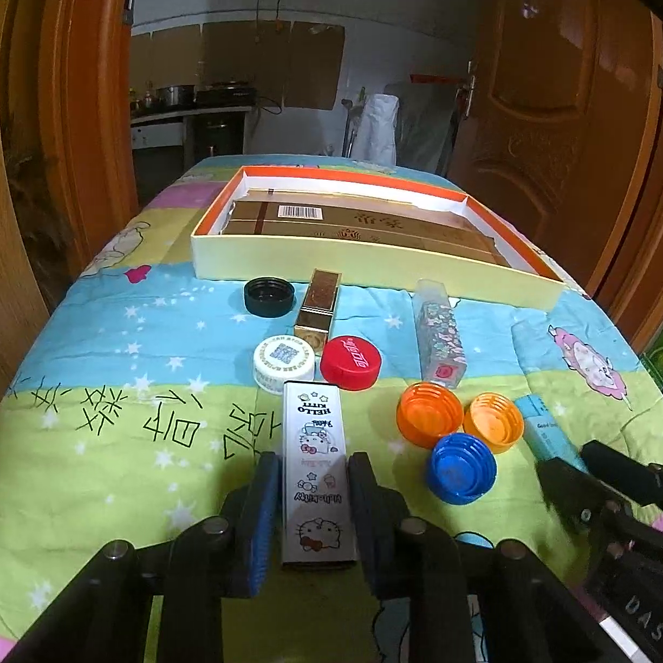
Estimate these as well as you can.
To stop the blue cap at (x=462, y=466) from being pushed sideways into the white cap at (x=281, y=358), which side of the blue cap at (x=462, y=466) should a stopper go on, right or left, as the camera sees it?
=> Left
To keep a tool well away from the blue cap at (x=462, y=466), on which side of the red cap at (x=351, y=361) should it wait, left or right in the image?
=> Left
If you scatter-plot the objects' pixel coordinates on matplotlib's default y-up axes without inverting them, which of the black cap at (x=270, y=297) or the blue cap at (x=462, y=466) is plotted lower?
=> The black cap
A curtain is lowered over the photo from its top edge. Which of the blue cap at (x=462, y=466) or the black cap at (x=270, y=297) gets covered first?
=> The black cap
